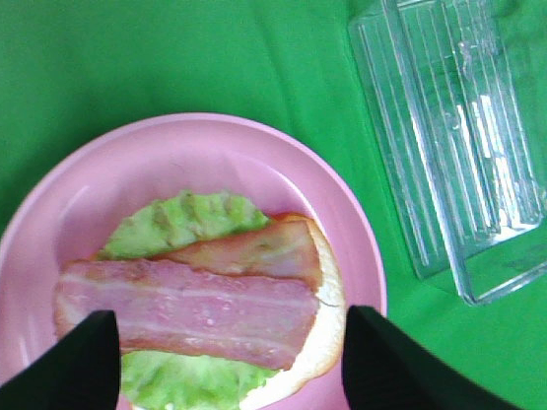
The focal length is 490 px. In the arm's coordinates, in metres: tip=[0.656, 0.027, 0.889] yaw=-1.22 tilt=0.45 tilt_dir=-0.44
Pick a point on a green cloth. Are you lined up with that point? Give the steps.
Green cloth: pixel (22, 81)
Going straight down, the gripper lands at: (145, 268)
Error right in the image ≈ -0.055 m
Error up in the image ≈ 0.089 m
Image right, in the arm's axes = (cos(yaw), sin(yaw)) = (cos(-1.22), sin(-1.22)) = (0.344, -0.939)
Image up, in the arm's axes = (-sin(yaw), cos(yaw)) = (0.939, 0.344)
Move = error right * image right + error up * image up = -0.055 * (0.344, -0.939) + 0.089 * (0.939, 0.344) = (0.065, 0.082) m
Target = tip + move = (0.656, 0.027) + (0.065, 0.082) = (0.721, 0.109) m
Distance to move = sqrt(0.065^2 + 0.082^2) = 0.105 m
Lined up (within 0.02 m)? 0.105 >= 0.02, so no
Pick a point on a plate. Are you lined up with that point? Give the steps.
Plate: pixel (147, 160)
Going straight down, the gripper lands at: (145, 268)
Error right in the image ≈ 0.004 m
Error up in the image ≈ 0.053 m
Image right, in the arm's axes = (cos(yaw), sin(yaw)) = (cos(-1.22), sin(-1.22)) = (0.344, -0.939)
Image up, in the arm's axes = (-sin(yaw), cos(yaw)) = (0.939, 0.344)
Move = error right * image right + error up * image up = 0.004 * (0.344, -0.939) + 0.053 * (0.939, 0.344) = (0.051, 0.014) m
Target = tip + move = (0.656, 0.027) + (0.051, 0.014) = (0.707, 0.041) m
Distance to move = sqrt(0.051^2 + 0.014^2) = 0.053 m
Lined up (within 0.02 m)? 0.053 >= 0.02, so no
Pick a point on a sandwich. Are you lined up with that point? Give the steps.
Sandwich: pixel (224, 291)
Going straight down, the gripper lands at: (145, 268)
Error right in the image ≈ 0.040 m
Error up in the image ≈ -0.013 m
Image right, in the arm's axes = (cos(yaw), sin(yaw)) = (cos(-1.22), sin(-1.22)) = (0.344, -0.939)
Image up, in the arm's axes = (-sin(yaw), cos(yaw)) = (0.939, 0.344)
Move = error right * image right + error up * image up = 0.040 * (0.344, -0.939) + (-0.013) * (0.939, 0.344) = (0.002, -0.042) m
Target = tip + move = (0.656, 0.027) + (0.002, -0.042) = (0.658, -0.015) m
Distance to move = sqrt(0.002^2 + (-0.042)^2) = 0.042 m
Lined up (within 0.02 m)? 0.042 >= 0.02, so no
